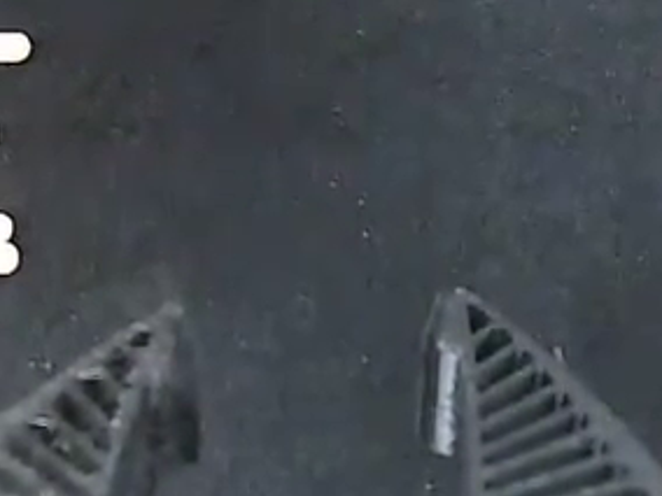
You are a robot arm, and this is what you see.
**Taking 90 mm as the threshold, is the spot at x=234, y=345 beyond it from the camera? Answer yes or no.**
yes

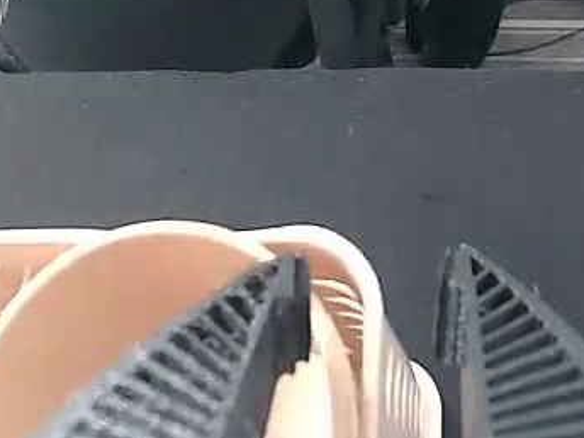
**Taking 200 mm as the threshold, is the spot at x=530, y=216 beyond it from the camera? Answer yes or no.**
yes

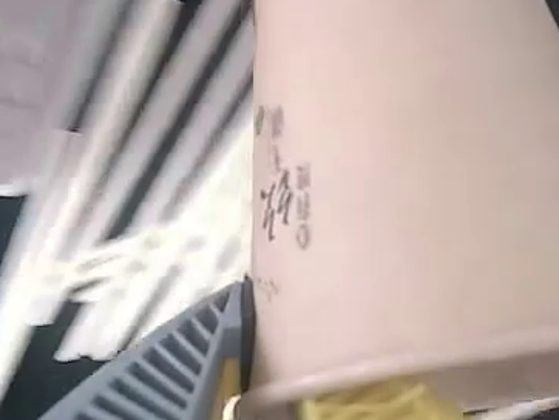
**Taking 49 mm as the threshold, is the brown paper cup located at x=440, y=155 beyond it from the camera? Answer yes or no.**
yes

